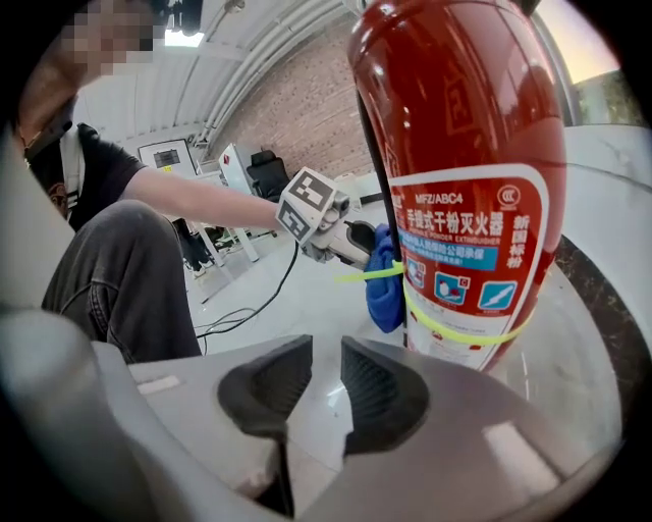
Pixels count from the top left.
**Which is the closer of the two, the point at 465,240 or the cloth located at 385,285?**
the point at 465,240

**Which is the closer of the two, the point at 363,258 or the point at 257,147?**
the point at 363,258

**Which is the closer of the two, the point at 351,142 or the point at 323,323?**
the point at 323,323

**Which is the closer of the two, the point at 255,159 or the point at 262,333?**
the point at 262,333

